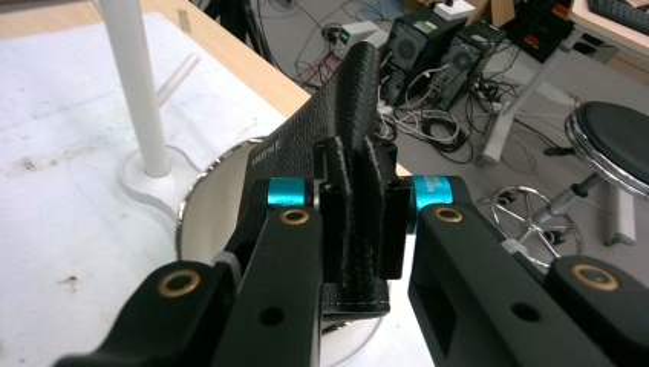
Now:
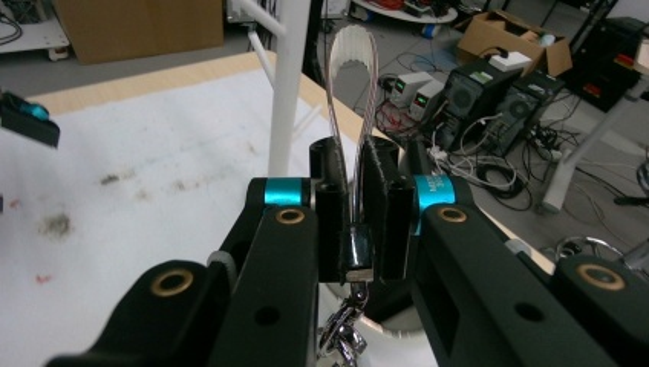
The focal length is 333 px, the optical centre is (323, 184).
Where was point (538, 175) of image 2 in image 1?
[479, 127]
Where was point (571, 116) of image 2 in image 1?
[511, 68]
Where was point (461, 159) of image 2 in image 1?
[406, 114]
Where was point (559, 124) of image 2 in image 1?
[500, 76]
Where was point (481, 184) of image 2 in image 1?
[425, 138]
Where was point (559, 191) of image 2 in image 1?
[498, 143]
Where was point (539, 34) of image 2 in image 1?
out of view
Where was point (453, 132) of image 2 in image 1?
[399, 85]
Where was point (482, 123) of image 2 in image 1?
[427, 75]
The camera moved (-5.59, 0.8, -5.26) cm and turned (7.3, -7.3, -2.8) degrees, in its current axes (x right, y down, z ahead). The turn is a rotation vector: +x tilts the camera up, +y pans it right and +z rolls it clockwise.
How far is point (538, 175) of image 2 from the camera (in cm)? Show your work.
Same point in image 1: (479, 127)
Lens distortion: small
Corrected for the turn = (479, 127) rotated by (-7.3, 7.3, 2.8) degrees = (534, 177)
Parallax in x = 534 - 538 = -4 px, too small to triangulate
Estimated depth: about 155.3 cm
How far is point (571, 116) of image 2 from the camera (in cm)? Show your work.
Same point in image 1: (511, 68)
Lens distortion: small
Corrected for the turn = (511, 68) rotated by (-7.3, 7.3, 2.8) degrees = (568, 117)
Parallax in x = 568 - 571 = -3 px, too small to triangulate
Estimated depth: about 194.3 cm
